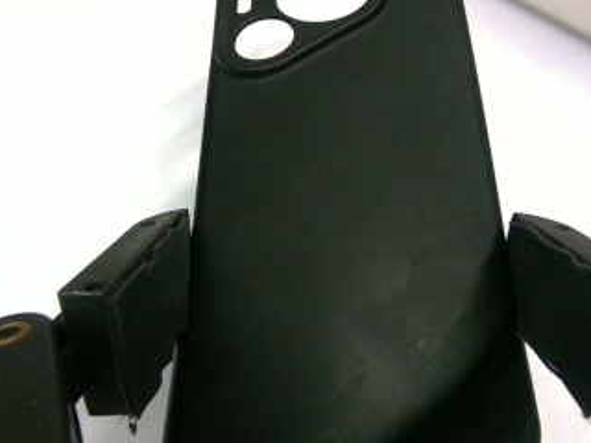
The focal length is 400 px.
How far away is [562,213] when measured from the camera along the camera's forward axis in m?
0.163

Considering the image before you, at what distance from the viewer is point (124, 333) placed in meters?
0.067

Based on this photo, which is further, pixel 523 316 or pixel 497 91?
pixel 497 91

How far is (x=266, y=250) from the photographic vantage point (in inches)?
3.90

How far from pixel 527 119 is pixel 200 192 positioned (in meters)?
0.161

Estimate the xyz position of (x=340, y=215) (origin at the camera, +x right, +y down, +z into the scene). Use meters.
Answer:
(0.011, -0.002, 0.099)

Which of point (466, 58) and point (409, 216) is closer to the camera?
point (409, 216)

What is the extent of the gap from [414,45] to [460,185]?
2.09 inches

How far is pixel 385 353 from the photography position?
0.085 m

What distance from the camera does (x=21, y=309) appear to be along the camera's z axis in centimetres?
14.9

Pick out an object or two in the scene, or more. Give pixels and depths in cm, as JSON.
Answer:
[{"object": "black phone case", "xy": [353, 229], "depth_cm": 9.7}]

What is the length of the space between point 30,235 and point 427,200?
0.505ft

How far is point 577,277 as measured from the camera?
0.229 feet

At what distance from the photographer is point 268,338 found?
0.296ft

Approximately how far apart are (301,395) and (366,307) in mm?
23

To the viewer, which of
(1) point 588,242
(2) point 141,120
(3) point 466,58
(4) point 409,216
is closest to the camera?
(1) point 588,242

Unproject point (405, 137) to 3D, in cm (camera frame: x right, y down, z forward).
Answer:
(2.9, -2.2, 10.6)

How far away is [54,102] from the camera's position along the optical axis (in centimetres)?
19.8
